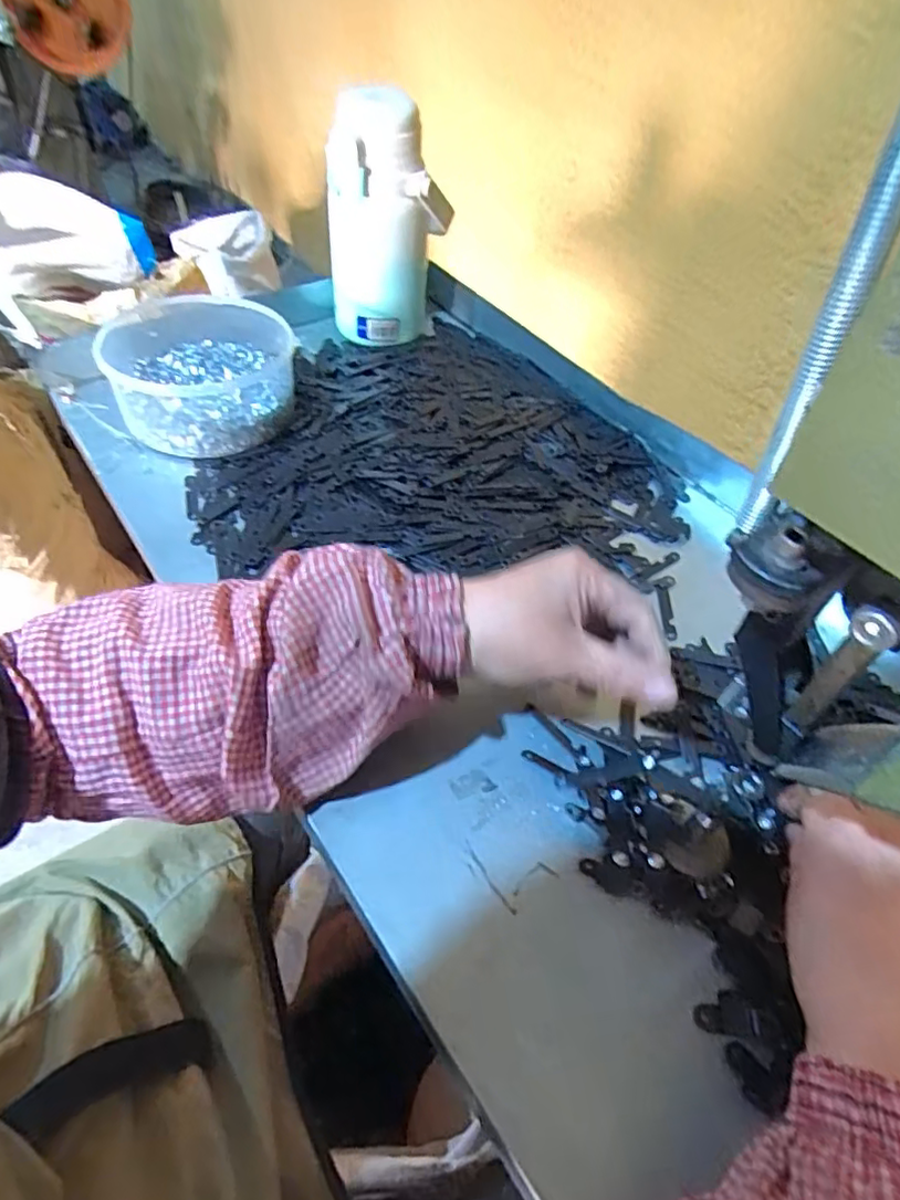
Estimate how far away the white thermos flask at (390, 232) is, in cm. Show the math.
Edge pixels: (385, 85), (394, 346)
True size ≈ 25.0 cm
Apparent size = √((394 − 385)² + (346 − 85)²) = 261 px
Focal length ≈ 650 px
Depth = focal length × true size / apparent size = 650 × 25.0 / 261 = 62.3 cm
